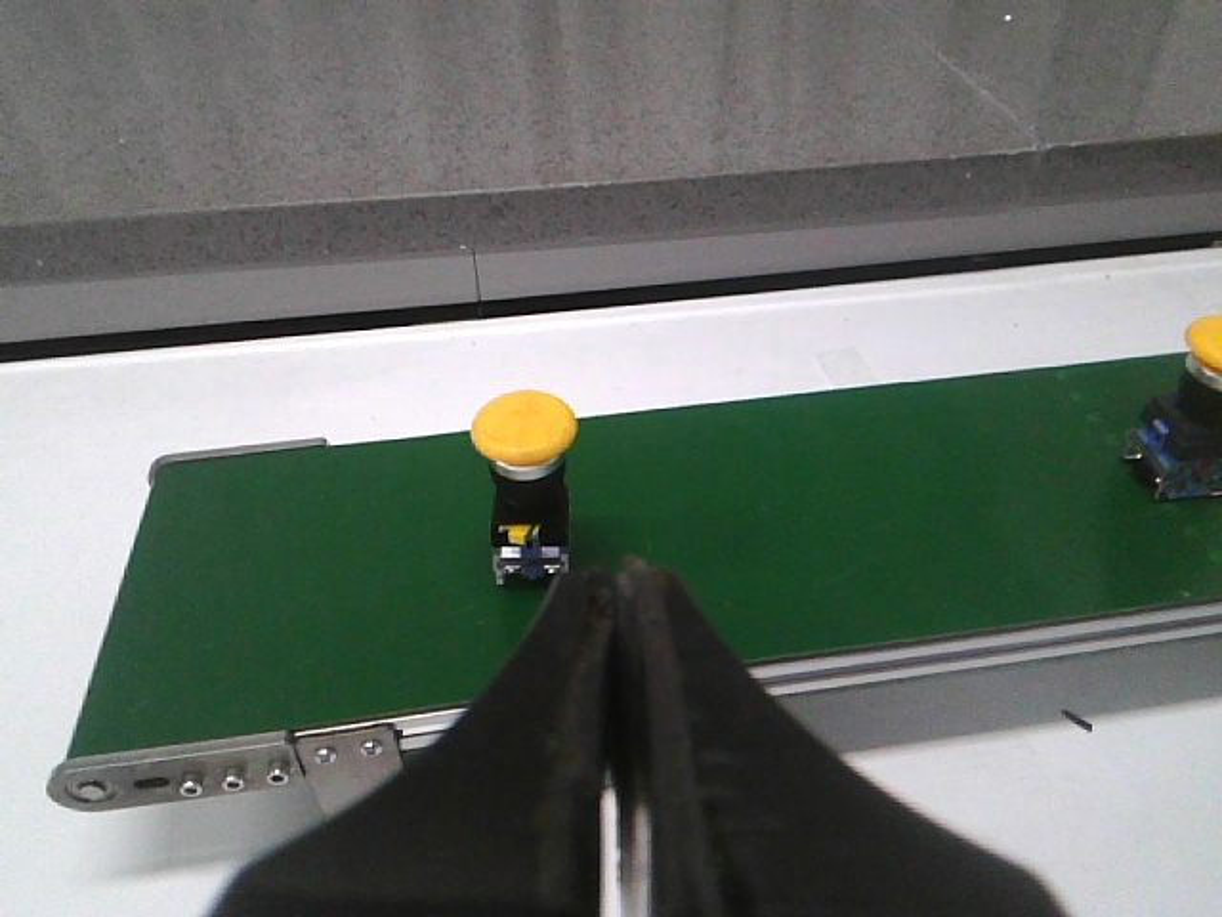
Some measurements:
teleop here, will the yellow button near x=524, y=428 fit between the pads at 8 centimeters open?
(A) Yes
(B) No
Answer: A
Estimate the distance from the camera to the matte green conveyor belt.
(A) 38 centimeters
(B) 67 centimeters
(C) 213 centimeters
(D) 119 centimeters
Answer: A
